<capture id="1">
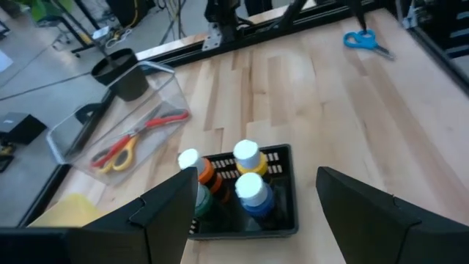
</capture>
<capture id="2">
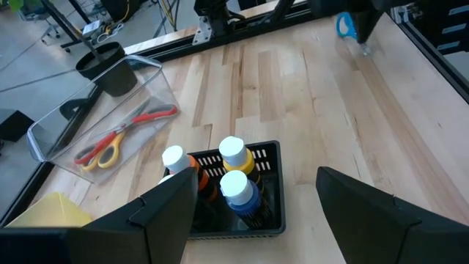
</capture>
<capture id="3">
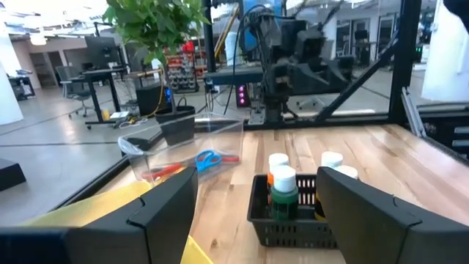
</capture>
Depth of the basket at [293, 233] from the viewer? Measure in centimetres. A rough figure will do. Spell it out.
twenty-nine centimetres

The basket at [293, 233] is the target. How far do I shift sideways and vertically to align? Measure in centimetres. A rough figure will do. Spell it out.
six centimetres to the right, fifteen centimetres down

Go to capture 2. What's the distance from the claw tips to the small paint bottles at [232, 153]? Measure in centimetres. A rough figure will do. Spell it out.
thirteen centimetres

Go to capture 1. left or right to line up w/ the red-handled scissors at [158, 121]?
left

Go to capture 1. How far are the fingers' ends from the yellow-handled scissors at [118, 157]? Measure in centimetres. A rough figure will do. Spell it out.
thirty-seven centimetres

